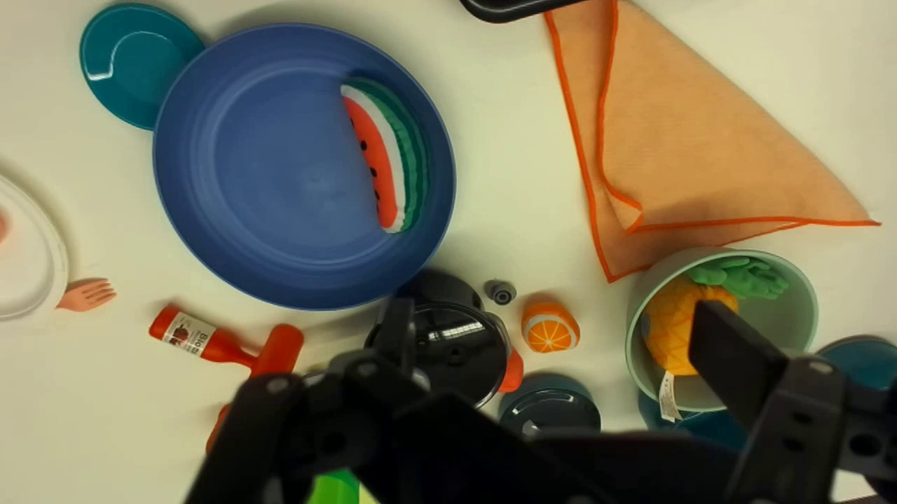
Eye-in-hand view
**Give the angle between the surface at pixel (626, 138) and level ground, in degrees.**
3

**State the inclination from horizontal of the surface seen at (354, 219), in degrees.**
2

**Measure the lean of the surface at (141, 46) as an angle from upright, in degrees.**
88

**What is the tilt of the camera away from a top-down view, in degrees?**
26

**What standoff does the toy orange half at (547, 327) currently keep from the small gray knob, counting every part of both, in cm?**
1.6

